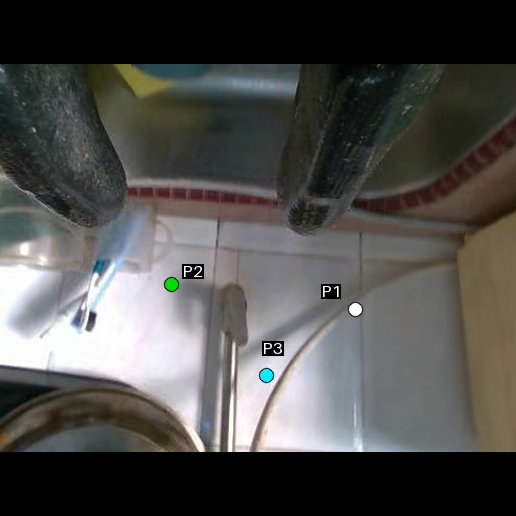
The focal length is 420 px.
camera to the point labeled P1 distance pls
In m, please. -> Approx. 0.527 meters.
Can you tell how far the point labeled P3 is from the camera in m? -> Approx. 0.498 meters.
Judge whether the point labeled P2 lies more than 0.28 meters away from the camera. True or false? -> True.
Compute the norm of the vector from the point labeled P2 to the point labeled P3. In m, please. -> Approx. 0.159 meters.
